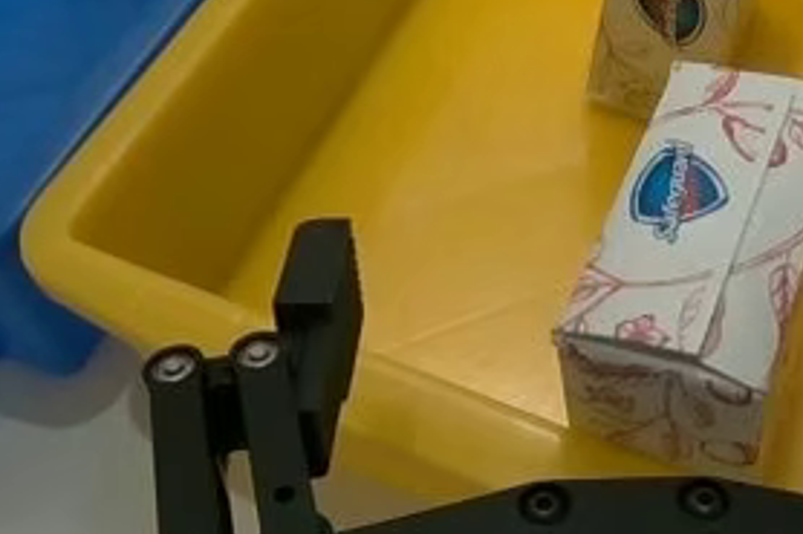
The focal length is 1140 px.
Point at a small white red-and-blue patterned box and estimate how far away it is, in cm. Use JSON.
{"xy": [691, 307], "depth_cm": 17.5}
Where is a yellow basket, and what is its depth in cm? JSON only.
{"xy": [376, 73], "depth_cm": 34.2}
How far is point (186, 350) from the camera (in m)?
0.153
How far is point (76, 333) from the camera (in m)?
0.272
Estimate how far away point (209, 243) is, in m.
0.280
